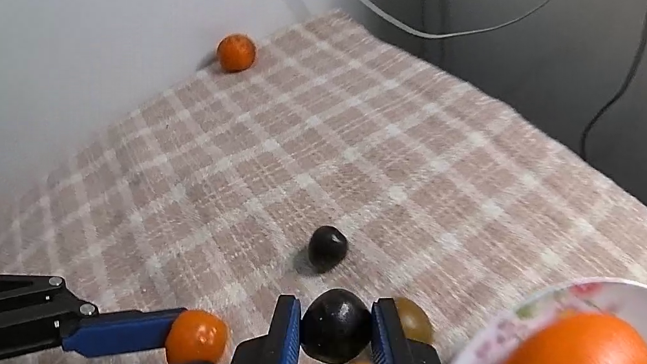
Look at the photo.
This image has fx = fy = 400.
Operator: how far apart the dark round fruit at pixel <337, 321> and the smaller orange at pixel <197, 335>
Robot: 5.8 cm.
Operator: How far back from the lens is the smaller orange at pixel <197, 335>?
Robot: 14.0 cm.
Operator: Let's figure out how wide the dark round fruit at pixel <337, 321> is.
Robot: 2.4 cm.
